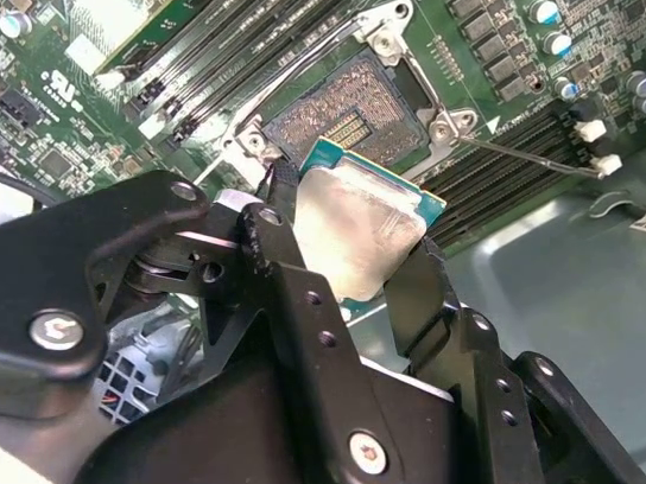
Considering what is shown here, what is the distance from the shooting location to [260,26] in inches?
7.54

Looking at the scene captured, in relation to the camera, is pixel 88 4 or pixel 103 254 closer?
pixel 103 254

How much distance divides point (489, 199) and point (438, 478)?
183 millimetres

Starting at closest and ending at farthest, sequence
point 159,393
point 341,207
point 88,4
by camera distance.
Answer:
point 341,207 → point 88,4 → point 159,393

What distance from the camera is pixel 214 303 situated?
0.11m

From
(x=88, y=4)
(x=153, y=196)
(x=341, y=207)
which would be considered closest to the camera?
(x=153, y=196)

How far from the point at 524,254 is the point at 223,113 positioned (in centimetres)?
15.8

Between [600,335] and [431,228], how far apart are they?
9.2 centimetres

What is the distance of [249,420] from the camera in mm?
65

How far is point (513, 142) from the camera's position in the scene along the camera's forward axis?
0.22m

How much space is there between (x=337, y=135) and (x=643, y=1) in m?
0.13

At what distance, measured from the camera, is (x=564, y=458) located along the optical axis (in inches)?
3.77

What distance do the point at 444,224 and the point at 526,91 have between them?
7.2 cm

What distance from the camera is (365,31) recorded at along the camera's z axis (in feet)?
0.64

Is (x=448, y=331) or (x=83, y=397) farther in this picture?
(x=448, y=331)

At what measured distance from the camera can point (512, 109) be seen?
21.2cm

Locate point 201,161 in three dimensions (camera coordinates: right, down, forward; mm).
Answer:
(-58, -38, 226)

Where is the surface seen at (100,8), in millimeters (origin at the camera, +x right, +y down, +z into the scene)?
(-90, -94, 190)

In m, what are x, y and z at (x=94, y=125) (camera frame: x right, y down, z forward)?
(-0.105, -0.054, 0.216)

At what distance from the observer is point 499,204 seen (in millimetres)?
235

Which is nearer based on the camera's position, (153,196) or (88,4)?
(153,196)

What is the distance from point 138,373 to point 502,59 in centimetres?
28.0

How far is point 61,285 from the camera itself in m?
0.07
